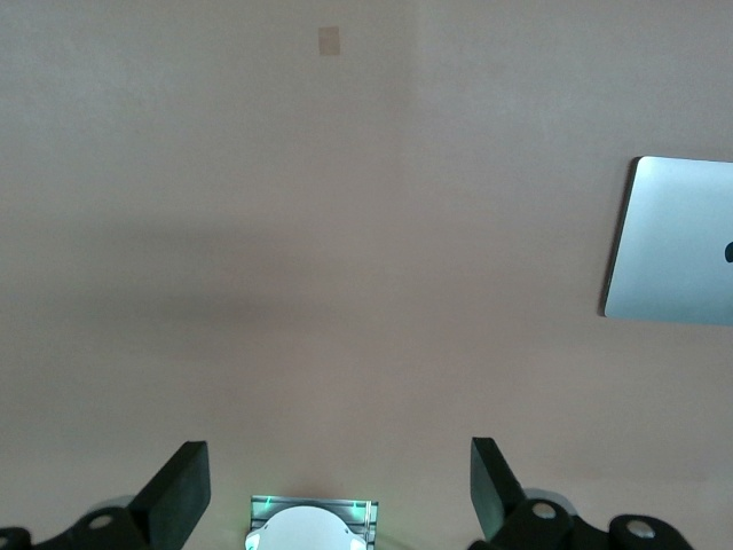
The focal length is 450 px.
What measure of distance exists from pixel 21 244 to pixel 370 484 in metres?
0.581

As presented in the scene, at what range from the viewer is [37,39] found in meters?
0.497

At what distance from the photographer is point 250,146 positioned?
0.533 meters

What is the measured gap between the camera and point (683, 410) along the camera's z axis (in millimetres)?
641

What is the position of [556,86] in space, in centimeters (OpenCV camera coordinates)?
(21.8, -22.7, 51.7)

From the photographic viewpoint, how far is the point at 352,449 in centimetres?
65.4

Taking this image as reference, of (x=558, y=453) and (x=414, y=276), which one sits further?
(x=558, y=453)

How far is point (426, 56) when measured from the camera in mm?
507

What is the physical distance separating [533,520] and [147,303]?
1.938 ft

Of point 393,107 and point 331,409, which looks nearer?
point 393,107

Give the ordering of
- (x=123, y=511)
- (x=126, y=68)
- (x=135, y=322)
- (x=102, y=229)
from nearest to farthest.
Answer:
(x=123, y=511)
(x=126, y=68)
(x=102, y=229)
(x=135, y=322)

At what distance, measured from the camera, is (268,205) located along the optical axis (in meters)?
0.553

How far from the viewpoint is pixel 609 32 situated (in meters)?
0.501

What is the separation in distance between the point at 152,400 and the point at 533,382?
541mm

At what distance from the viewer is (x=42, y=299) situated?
0.584 meters

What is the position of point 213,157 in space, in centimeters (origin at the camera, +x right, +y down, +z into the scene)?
(-19.0, -14.8, 53.6)

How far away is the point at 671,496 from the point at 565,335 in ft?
1.108
